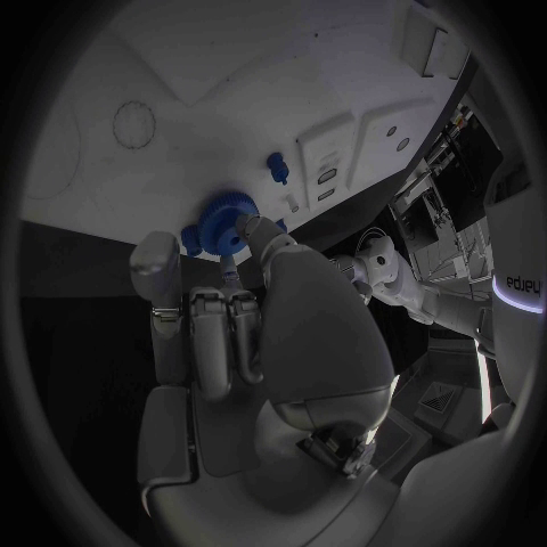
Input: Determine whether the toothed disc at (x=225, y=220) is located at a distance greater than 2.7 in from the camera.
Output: Yes
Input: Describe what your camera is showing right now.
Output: A grey robotic hand reaches toward blue parts, including a toothed gear, at the edge of a white surface, with another robot arm and some equipment off to the right.
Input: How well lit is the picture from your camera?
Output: It is rather dim, with dark, heavily shadowed edges around a circular fisheye view.
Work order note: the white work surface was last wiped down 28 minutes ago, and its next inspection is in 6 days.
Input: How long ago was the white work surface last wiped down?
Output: 28 minutes ago
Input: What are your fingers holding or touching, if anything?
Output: A blue gear
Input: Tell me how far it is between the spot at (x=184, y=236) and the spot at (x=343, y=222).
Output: 15.2 in
